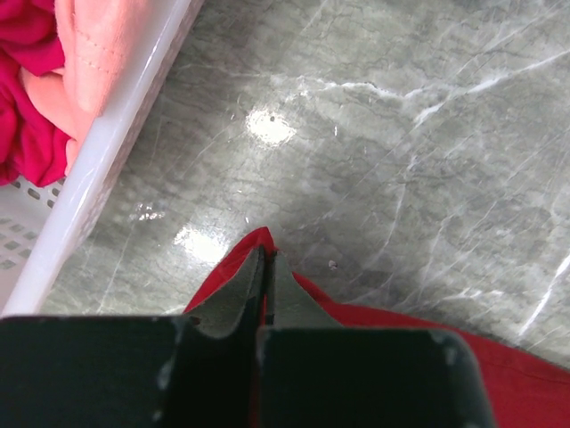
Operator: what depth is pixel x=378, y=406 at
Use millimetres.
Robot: 29 mm
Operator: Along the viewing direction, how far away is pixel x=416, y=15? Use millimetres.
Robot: 218 mm
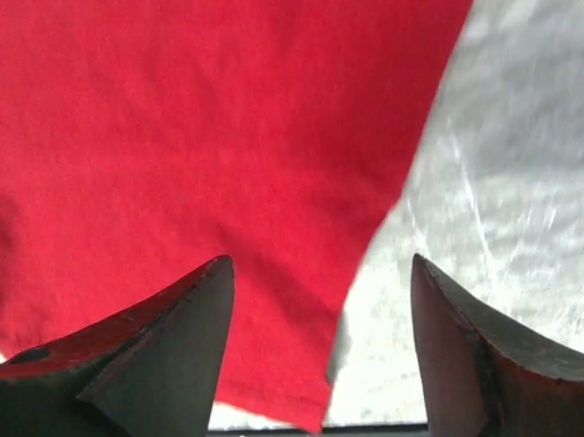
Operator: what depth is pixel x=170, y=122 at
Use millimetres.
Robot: 186 mm
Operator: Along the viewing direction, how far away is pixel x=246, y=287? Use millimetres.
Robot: 227 mm
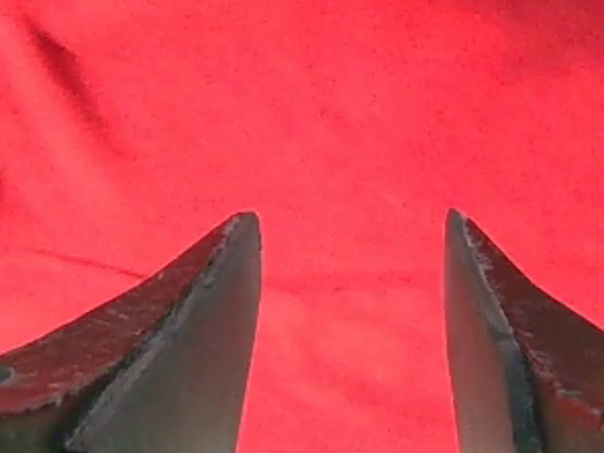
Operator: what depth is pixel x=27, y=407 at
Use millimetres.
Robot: 66 mm
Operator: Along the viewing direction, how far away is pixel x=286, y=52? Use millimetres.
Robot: 208 mm
